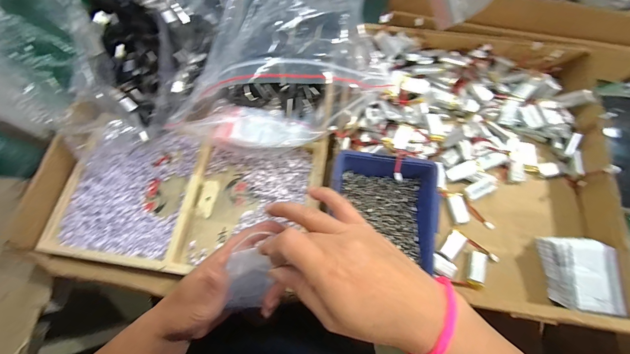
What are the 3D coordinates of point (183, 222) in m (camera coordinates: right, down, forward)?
(-0.167, 0.058, 0.343)

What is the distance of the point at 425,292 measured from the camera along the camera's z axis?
18.3cm

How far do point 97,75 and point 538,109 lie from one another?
597 millimetres

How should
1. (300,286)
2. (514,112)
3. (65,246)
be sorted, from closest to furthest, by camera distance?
1. (300,286)
2. (65,246)
3. (514,112)

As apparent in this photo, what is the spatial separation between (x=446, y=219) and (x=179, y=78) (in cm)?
41.8

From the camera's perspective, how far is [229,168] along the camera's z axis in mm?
384

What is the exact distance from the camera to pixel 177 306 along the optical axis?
0.224 metres

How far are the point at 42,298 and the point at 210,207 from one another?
0.228 meters

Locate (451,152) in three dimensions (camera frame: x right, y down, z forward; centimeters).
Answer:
(19.3, -3.5, 38.0)

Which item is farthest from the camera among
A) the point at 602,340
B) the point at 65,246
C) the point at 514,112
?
the point at 602,340

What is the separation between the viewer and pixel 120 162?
37.7 centimetres

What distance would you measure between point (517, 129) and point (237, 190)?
16.43 inches

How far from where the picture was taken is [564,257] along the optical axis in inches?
12.25

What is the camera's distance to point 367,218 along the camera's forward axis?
349mm

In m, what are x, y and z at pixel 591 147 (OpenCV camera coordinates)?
(0.370, -0.039, 0.361)

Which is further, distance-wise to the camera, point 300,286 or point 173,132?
point 173,132

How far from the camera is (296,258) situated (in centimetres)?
17.5

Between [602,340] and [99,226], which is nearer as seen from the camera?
[99,226]

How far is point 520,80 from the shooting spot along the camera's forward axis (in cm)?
39.3

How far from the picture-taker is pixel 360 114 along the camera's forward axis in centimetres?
38.8

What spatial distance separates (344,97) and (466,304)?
0.282 metres

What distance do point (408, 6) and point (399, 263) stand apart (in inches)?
14.88
